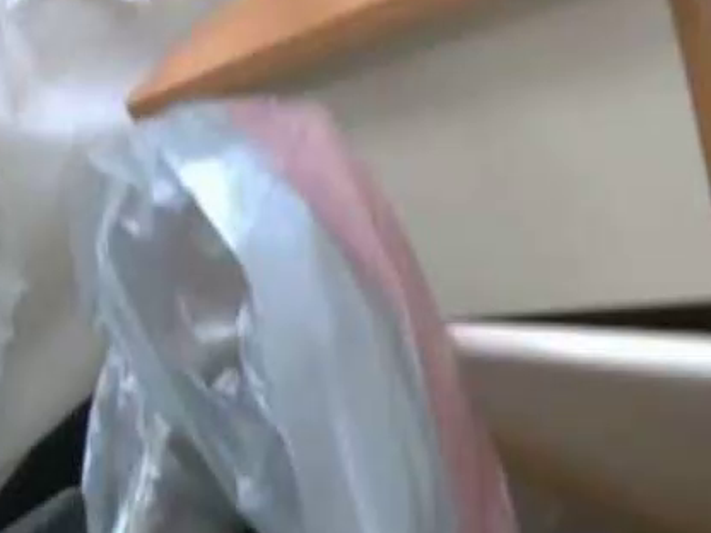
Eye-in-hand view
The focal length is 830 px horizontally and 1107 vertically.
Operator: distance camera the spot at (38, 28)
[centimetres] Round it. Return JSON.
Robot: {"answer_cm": 64}
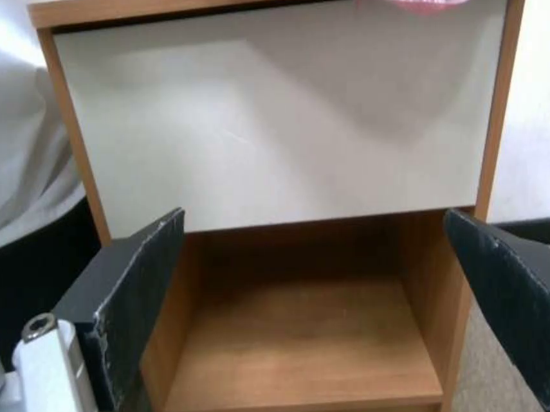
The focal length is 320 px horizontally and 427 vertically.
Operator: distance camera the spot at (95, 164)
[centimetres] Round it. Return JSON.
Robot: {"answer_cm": 28}
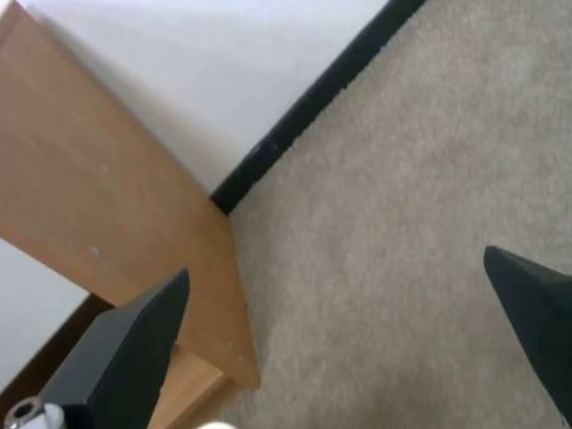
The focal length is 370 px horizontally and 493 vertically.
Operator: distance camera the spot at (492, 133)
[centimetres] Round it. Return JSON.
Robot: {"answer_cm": 51}
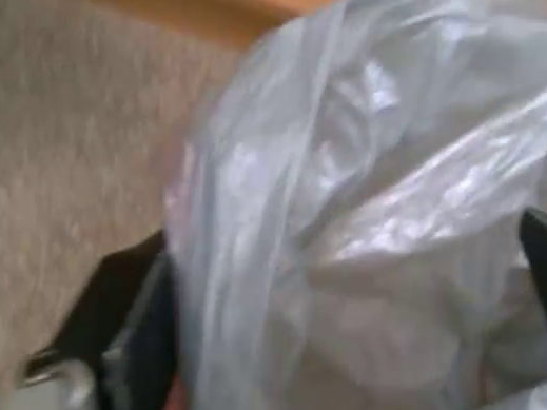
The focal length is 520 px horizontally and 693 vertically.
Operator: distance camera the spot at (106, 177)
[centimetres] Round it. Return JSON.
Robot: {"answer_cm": 41}
